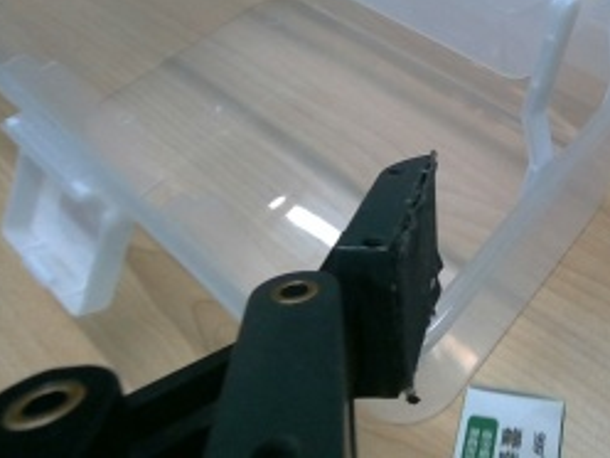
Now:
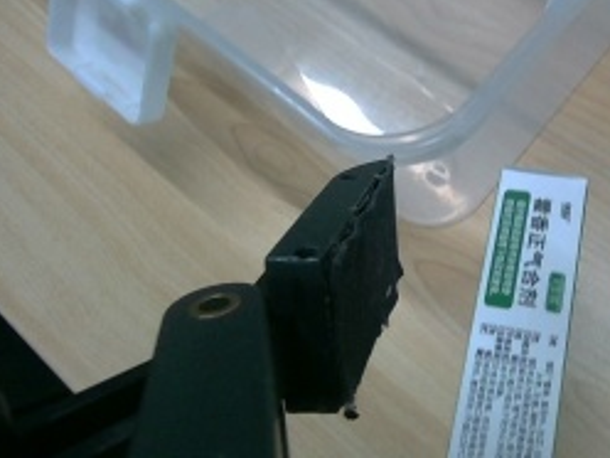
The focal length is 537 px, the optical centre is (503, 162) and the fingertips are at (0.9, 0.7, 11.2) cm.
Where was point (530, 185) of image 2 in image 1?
[498, 411]
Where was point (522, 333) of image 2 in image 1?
out of view
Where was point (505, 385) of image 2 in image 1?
out of view
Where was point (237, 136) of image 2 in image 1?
[197, 315]
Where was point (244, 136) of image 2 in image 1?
[205, 315]
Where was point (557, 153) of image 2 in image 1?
[540, 333]
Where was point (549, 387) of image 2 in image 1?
out of view
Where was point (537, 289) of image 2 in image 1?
out of view
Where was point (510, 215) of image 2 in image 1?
[474, 448]
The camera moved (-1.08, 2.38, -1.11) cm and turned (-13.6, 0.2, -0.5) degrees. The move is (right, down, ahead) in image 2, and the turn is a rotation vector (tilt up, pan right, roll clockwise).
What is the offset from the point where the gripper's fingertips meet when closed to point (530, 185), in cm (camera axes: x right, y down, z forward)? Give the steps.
In image 1: (498, 411)
Lens distortion: small
Without the rotation = (498, 411) rotated by (13.6, -0.2, 0.5) degrees = (495, 269)
Shift in y = 269 - 185 = 84 px
Pixels from centre = 269 - 162 = 107 px
Depth = (focal length × move down - pixels from centre × move ahead) / shift = (537 × 2.38 - 107 × (-1.11)) / 84 = (1278.06 - (-118.77)) / 84 = 1396.83 / 84 = 16.6 cm
Right of the camera = (x - centre x) × depth / focal length = (530 - 503) × 16.6 / 537 = 0.8 cm
Down from the camera = (y - centre y) × depth / focal length = (185 - 162) × 16.6 / 537 = 0.7 cm
Offset = (right, down, depth) - fingertips = (0.8, 0.7, 16.6) - (0.9, 0.7, 11.2) = (-0.1, 0.0, 5.4) cm
Between the fingers? no
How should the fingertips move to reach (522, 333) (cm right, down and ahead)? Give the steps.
In image 1: out of view, so can't triangulate
Estimated depth ≈ 14.7 cm
Right of the camera = (x - centre x) × depth / focal length = (522 - 503) × 14.7 / 537 = 0.5 cm
Down from the camera = (y - centre y) × depth / focal length = (333 - 162) × 14.7 / 537 = 4.7 cm
Offset = (right, down, depth) - fingertips = (0.5, 4.7, 14.7) - (0.9, 0.7, 11.2) = (-0.4, 4.0, 3.5) cm
Between the fingers? no
